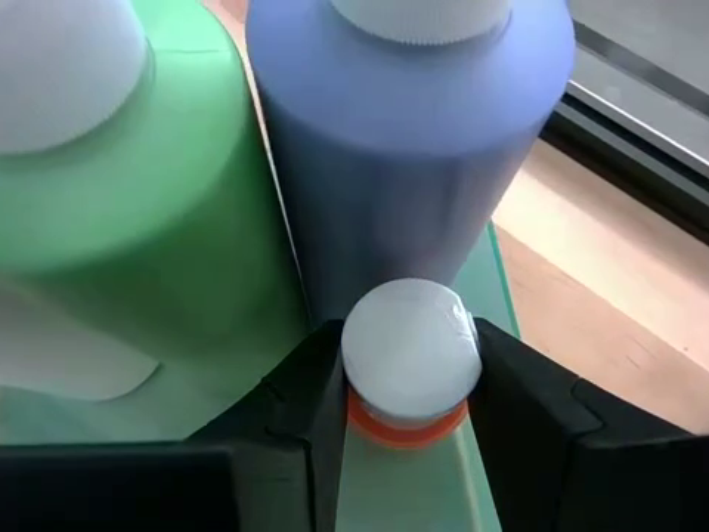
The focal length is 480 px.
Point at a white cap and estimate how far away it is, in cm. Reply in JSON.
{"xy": [403, 355], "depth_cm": 8.6}
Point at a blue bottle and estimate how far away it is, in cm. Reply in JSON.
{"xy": [408, 148], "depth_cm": 5.9}
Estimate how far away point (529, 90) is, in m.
0.06
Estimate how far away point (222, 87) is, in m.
0.06
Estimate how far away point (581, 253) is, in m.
0.21
